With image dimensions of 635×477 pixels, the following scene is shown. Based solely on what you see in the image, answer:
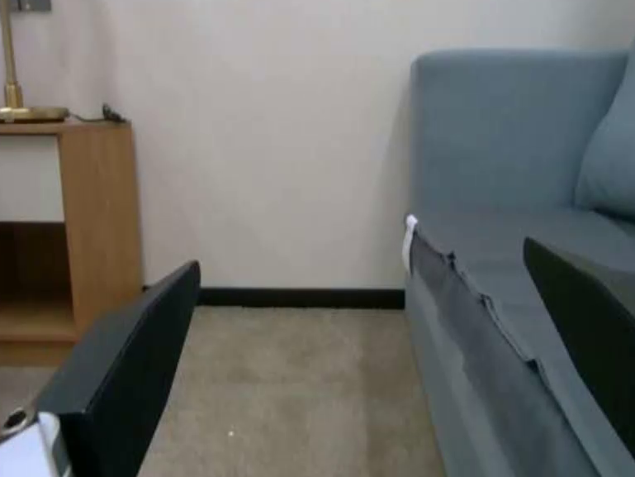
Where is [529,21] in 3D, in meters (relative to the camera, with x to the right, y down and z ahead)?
(0.602, -0.462, 1.107)

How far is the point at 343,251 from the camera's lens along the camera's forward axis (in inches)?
49.53

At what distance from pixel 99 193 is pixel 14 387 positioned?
374mm

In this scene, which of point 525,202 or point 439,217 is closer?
point 439,217

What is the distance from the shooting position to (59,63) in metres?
1.199

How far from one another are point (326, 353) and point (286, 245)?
1.041 feet

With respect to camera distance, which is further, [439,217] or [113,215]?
[113,215]

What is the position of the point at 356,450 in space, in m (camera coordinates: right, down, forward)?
(0.073, 0.295, 0.765)

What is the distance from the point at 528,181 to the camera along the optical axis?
3.266ft

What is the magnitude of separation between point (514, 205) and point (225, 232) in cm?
82.4

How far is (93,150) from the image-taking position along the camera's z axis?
101.8 cm

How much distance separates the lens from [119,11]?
1164mm

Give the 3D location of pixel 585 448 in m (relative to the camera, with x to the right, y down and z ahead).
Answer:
(0.173, 0.102, 0.259)

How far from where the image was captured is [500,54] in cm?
98.2

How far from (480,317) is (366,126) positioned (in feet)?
2.635

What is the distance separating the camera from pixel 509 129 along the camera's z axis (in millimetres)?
991

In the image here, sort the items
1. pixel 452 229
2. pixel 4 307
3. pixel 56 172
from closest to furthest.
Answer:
pixel 452 229
pixel 56 172
pixel 4 307

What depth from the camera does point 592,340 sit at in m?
0.095

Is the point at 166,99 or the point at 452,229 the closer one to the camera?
the point at 452,229

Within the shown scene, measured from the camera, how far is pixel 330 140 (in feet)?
3.934

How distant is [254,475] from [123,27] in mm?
1000

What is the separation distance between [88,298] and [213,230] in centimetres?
36.9

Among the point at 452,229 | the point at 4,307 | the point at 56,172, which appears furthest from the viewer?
the point at 4,307
